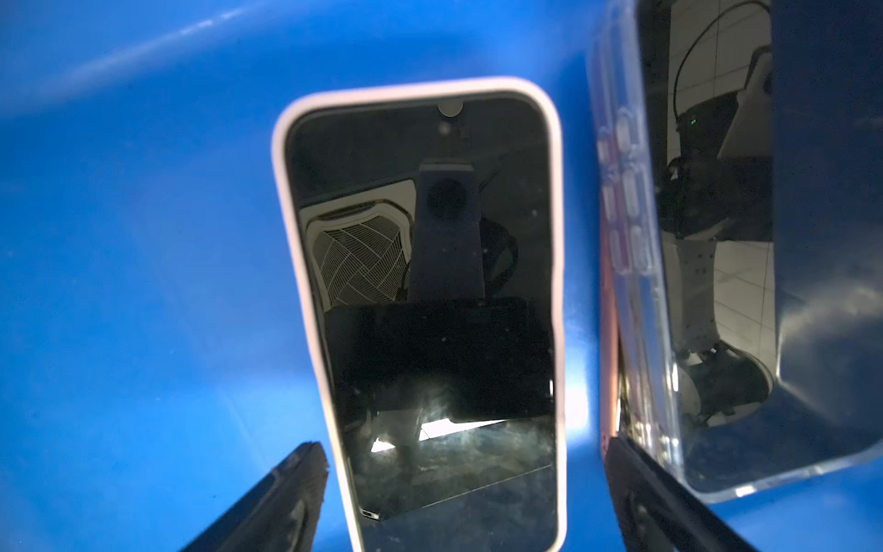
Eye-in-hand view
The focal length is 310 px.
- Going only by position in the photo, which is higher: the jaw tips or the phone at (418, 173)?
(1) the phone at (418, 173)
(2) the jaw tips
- 1
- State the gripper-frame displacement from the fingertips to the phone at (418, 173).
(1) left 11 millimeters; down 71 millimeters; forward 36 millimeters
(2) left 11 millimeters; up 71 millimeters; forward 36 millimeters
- 2
